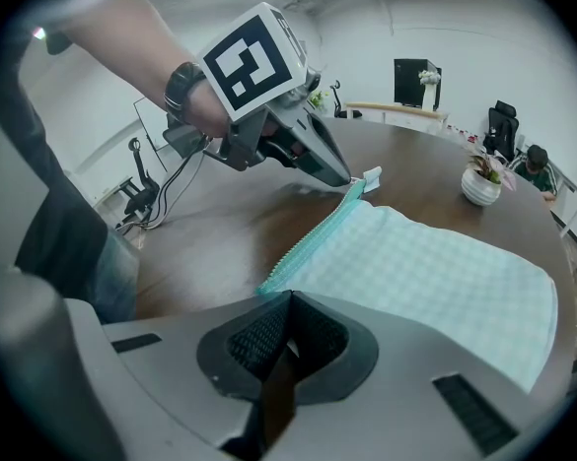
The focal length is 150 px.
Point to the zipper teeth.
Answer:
(306, 241)

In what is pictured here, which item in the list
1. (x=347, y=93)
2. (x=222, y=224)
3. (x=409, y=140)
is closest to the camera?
(x=222, y=224)

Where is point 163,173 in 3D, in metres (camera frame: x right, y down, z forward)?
(-2.565, -1.111, 2.390)

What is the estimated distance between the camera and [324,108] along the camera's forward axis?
326.7cm

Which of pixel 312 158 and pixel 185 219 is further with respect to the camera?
pixel 185 219

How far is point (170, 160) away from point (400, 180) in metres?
3.539

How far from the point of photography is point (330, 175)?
6.62 inches

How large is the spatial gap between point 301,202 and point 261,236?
7.2 cm

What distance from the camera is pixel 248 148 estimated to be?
0.152 meters

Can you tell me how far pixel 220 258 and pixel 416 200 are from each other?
0.263 m

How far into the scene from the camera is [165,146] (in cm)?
209.8

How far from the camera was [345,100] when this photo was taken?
2.627 m

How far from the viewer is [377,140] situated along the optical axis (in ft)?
1.020

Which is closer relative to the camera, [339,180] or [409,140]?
[339,180]

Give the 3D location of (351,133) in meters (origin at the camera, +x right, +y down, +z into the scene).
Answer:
(0.189, -0.290, 0.370)

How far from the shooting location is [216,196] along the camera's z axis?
0.266 metres

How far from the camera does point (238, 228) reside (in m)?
0.193

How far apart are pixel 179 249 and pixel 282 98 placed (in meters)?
0.237

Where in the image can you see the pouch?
(442,278)
